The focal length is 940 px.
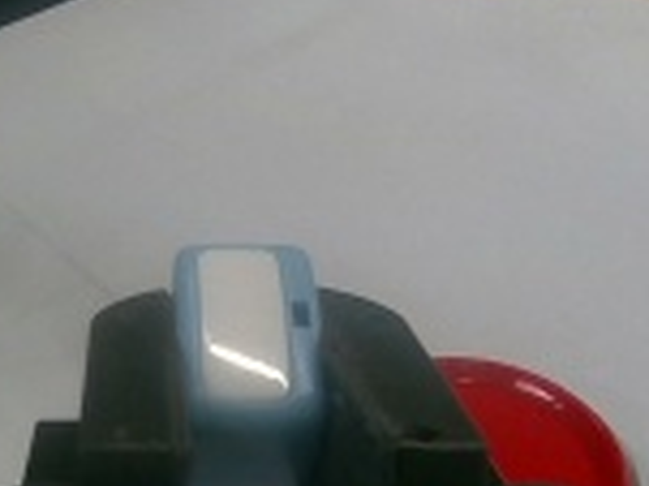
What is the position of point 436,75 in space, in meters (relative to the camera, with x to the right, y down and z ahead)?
(0.046, -0.072, 0.426)

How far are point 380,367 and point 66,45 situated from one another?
1.462ft

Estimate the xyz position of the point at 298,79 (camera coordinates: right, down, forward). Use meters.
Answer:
(-0.014, -0.073, 0.435)

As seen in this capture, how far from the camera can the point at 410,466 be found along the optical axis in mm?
74

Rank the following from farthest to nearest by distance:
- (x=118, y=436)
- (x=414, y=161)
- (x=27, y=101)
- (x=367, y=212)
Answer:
(x=27, y=101) → (x=414, y=161) → (x=367, y=212) → (x=118, y=436)

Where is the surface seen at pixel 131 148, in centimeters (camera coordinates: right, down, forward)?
(-8.4, -4.1, 39.8)

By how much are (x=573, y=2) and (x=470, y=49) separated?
6.5 cm

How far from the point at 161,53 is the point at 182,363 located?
405mm

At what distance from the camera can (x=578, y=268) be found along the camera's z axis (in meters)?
0.313

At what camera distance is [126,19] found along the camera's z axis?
50.9cm

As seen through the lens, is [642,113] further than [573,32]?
No

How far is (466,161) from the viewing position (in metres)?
0.369

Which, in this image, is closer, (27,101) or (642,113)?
(642,113)

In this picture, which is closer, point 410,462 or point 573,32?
point 410,462

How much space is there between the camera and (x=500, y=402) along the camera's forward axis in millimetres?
248

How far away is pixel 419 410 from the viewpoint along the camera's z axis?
80mm

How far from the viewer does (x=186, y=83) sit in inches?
17.43

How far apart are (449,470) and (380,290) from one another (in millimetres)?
236

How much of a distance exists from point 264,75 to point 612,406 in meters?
0.239

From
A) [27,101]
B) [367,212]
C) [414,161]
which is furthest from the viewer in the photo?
[27,101]

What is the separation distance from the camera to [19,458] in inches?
10.13

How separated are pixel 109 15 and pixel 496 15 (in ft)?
0.672

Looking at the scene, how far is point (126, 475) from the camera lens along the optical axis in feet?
0.231
